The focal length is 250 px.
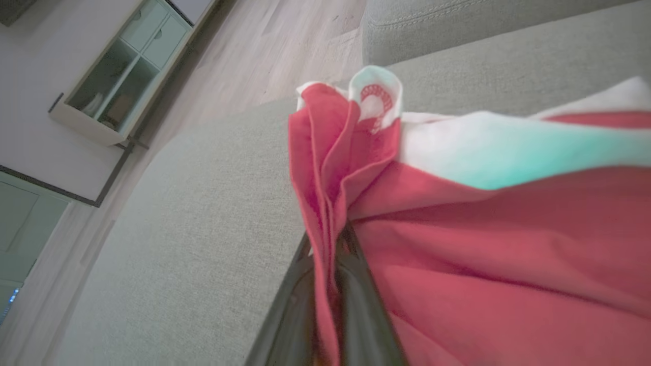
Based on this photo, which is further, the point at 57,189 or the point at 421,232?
the point at 57,189

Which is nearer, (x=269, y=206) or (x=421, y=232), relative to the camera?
(x=421, y=232)

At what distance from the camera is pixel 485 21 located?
0.275 meters

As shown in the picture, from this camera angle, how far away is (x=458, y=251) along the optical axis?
0.349ft

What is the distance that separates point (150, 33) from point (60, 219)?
1.533 m

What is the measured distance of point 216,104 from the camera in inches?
54.94

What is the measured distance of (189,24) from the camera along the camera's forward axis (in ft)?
6.009

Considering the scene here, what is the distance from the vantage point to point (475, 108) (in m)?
0.156

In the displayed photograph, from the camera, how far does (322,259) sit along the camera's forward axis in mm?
80

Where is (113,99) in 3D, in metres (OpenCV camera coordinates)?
(-1.387, -0.676, 1.580)

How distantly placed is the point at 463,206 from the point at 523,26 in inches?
11.44

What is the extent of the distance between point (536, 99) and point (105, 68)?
7.231ft

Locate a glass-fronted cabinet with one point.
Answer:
(117,75)

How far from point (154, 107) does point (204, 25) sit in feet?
3.181

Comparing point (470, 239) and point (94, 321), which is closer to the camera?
point (470, 239)

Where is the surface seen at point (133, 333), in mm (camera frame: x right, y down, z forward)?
(-203, 137, 256)

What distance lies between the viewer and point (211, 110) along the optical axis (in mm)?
1389

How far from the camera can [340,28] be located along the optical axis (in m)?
1.040
